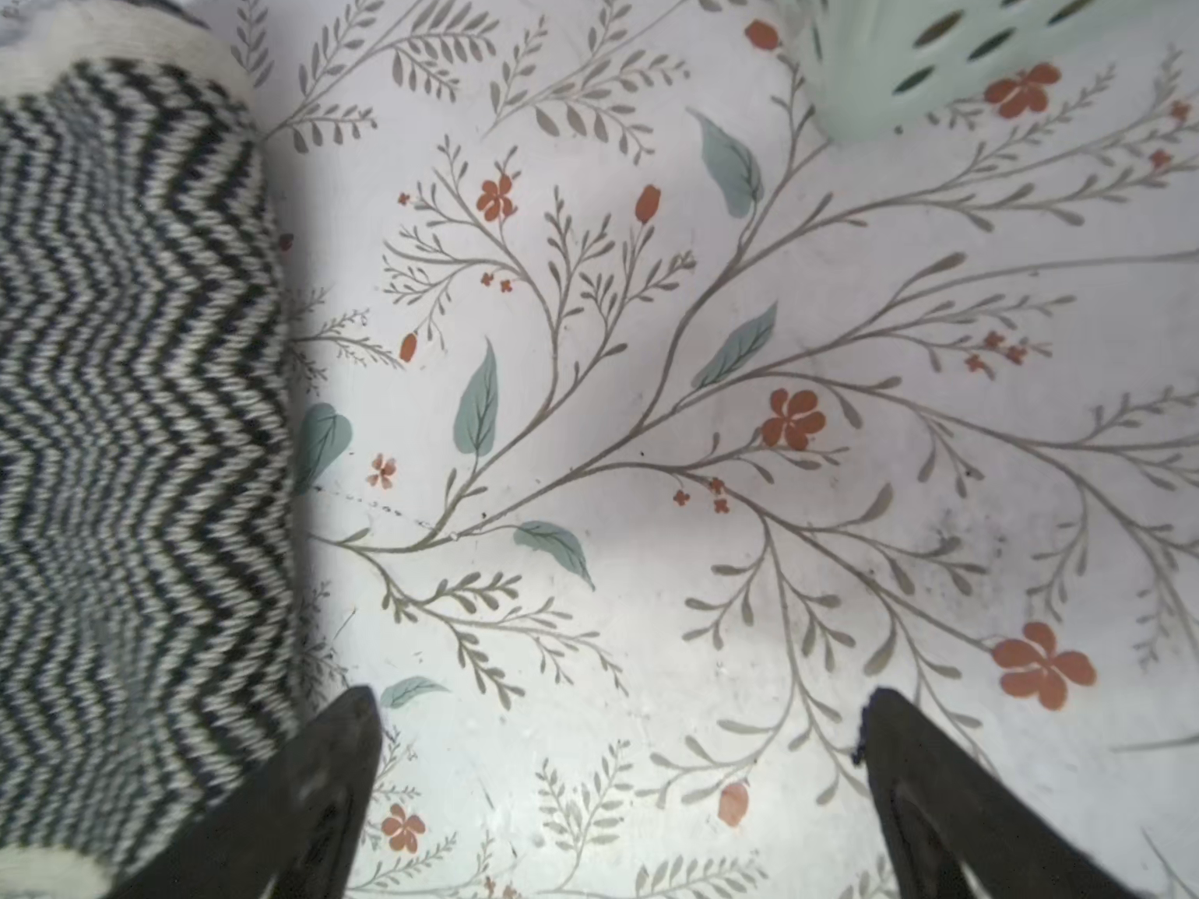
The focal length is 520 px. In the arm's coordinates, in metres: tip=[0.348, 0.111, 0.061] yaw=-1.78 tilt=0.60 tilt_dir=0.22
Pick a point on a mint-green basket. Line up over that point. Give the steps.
Mint-green basket: at (901, 39)
Where the gripper would land: (675, 641)
Error right in the image ≈ 0.050 m
Error up in the image ≈ 0.115 m
Image right, in the arm's axes = (cos(yaw), sin(yaw)) = (cos(-1.78), sin(-1.78)) = (-0.208, -0.978)
Image up, in the arm's axes = (-sin(yaw), cos(yaw)) = (0.978, -0.208)
Move = error right · image right + error up · image up = 0.050 · (-0.208, -0.978) + 0.115 · (0.978, -0.208) = (0.102, -0.073) m
Goal = tip + move = (0.348, 0.111) + (0.102, -0.073) = (0.450, 0.038) m
Distance to move = √(0.102² + (-0.073)²) = 0.125 m
Lined up before the move (within 0.02 m)? 0.125 ≥ 0.02, so no
